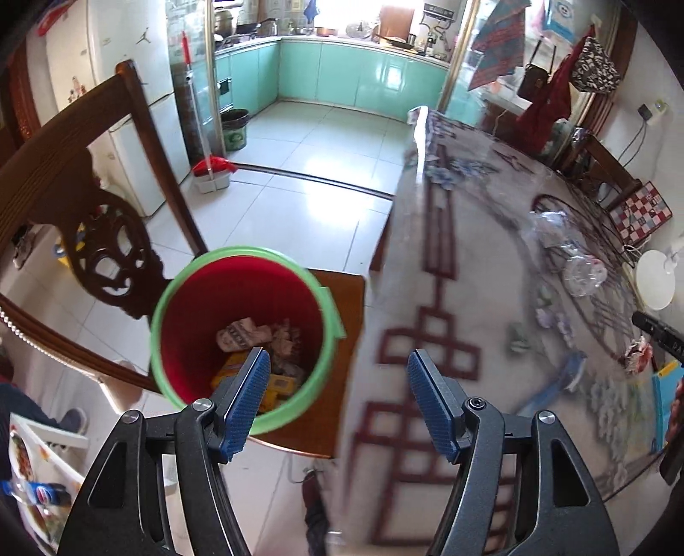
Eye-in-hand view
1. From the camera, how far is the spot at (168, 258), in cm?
111.3 centimeters
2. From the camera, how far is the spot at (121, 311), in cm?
91.8 centimeters
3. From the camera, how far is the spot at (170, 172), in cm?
38.4 centimeters
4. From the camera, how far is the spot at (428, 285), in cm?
26.0 centimeters
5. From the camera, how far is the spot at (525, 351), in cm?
22.8 centimeters
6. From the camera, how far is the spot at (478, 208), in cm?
35.3 centimeters
